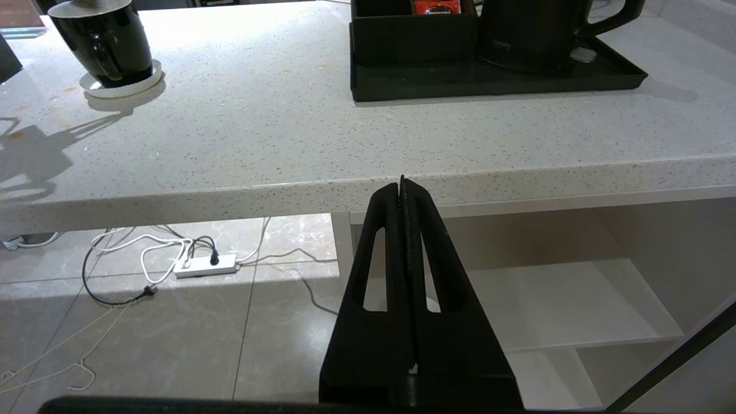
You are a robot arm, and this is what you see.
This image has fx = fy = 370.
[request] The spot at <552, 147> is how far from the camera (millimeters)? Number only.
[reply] 344
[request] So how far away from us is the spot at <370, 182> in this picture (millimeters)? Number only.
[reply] 326
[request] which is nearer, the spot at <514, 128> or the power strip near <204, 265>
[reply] spot at <514, 128>
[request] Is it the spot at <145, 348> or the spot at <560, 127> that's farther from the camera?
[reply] spot at <145, 348>
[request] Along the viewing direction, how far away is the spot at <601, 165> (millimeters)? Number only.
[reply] 327
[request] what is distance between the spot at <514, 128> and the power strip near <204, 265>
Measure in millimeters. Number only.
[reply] 1199
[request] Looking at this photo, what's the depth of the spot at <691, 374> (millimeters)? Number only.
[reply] 635
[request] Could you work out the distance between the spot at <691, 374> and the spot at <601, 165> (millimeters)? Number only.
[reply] 573
